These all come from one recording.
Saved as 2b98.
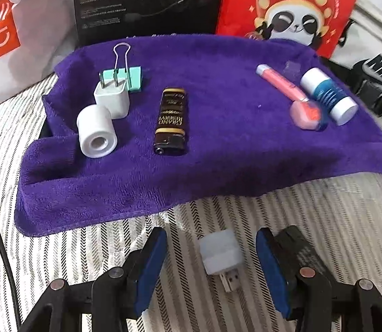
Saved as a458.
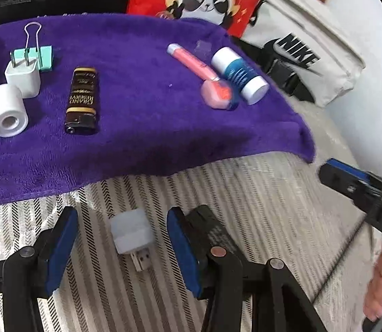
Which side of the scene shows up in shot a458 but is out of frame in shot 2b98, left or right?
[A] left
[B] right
B

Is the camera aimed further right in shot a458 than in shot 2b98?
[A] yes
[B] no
A

